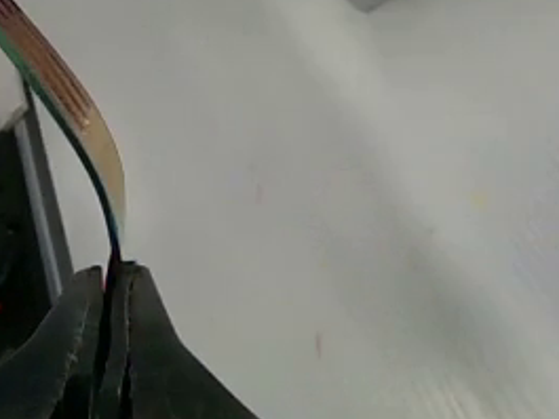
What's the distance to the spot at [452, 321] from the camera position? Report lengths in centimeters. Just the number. 32.0
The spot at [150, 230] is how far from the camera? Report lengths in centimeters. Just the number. 44.2
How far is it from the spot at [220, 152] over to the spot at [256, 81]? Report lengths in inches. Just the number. 1.6
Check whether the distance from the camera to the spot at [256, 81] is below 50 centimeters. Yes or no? Yes
